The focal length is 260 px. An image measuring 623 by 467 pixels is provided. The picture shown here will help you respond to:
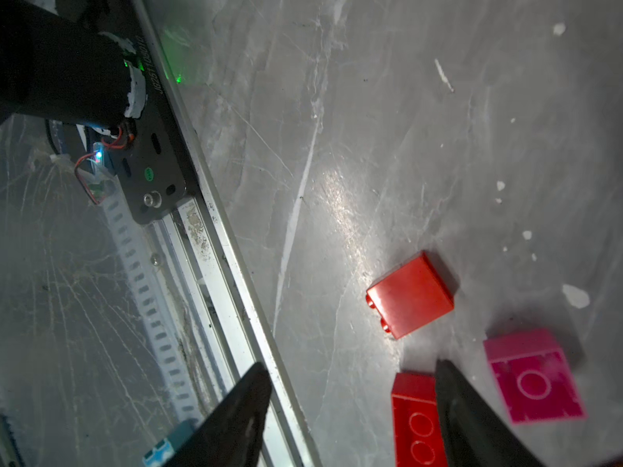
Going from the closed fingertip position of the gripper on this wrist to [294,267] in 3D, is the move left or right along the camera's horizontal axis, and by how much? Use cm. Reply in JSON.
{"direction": "left", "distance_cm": 2.6}

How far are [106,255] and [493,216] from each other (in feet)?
1.071

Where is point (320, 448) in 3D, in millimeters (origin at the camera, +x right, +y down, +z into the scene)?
(8, 150, 199)

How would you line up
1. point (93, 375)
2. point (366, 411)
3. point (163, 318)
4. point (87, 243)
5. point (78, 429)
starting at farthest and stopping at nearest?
point (78, 429) → point (93, 375) → point (87, 243) → point (163, 318) → point (366, 411)

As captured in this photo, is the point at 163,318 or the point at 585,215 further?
the point at 163,318

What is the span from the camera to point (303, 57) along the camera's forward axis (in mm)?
165

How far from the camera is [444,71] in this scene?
0.131 meters

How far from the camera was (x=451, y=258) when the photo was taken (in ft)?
0.462

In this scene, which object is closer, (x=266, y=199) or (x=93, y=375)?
(x=266, y=199)

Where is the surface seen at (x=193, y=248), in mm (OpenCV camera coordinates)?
(-94, 11, 226)

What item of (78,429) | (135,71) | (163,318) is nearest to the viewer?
(135,71)

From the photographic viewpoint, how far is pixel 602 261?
4.36 inches

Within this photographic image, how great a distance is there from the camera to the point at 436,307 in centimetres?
13.4

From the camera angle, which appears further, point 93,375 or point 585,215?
point 93,375

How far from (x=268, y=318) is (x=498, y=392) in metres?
0.153

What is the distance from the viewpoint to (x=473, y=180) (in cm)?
13.1

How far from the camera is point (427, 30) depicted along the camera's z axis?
13.2cm

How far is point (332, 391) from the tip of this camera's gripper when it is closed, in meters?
0.109

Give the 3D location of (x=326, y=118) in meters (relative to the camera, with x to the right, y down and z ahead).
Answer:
(0.011, -0.067, 0.163)

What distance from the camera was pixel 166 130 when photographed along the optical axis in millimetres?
208

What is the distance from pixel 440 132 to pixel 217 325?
0.687 ft

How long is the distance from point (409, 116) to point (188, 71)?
169mm

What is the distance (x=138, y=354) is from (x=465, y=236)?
0.300m

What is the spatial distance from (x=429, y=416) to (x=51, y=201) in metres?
0.391

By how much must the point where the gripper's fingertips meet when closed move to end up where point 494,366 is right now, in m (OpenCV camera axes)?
(0.073, 0.012, 0.026)

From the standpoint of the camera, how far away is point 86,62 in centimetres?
18.1

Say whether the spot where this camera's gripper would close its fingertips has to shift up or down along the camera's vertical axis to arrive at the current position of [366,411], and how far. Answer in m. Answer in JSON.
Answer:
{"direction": "down", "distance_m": 0.064}
